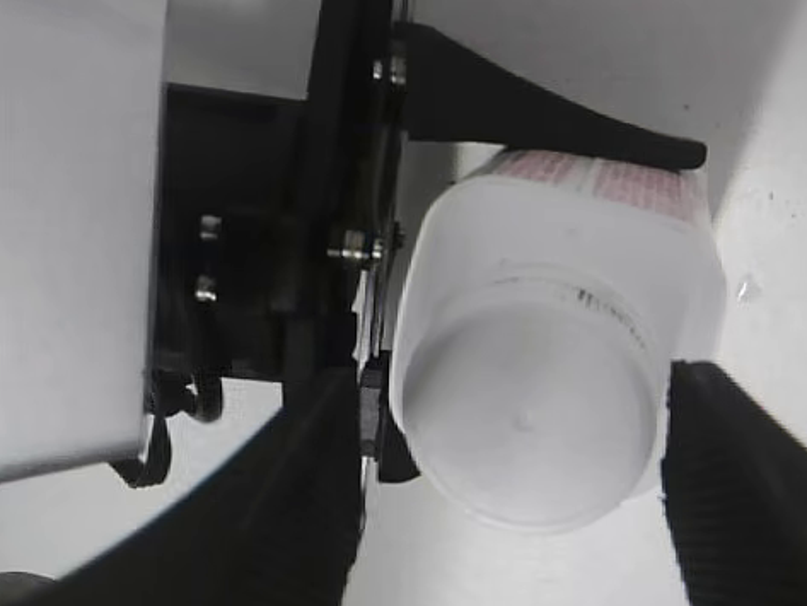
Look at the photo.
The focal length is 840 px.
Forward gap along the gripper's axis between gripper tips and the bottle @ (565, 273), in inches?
0.8 inches
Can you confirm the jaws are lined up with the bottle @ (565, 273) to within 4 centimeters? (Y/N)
Y
